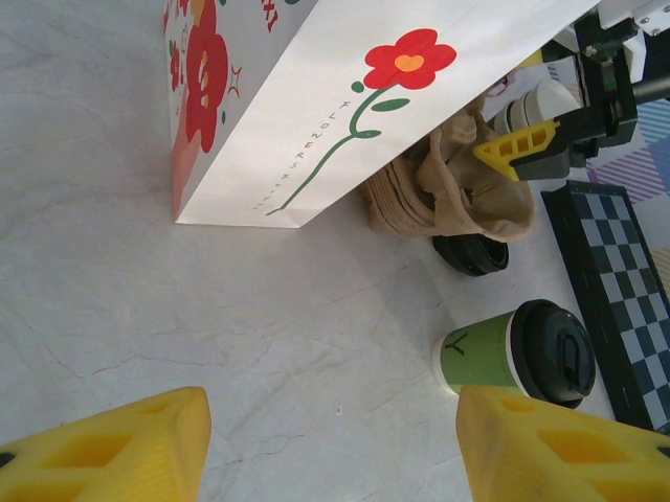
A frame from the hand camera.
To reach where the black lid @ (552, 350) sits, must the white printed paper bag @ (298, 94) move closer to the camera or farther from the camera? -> farther
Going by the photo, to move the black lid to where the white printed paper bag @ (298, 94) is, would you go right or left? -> left
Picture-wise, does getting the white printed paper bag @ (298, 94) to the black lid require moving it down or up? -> down
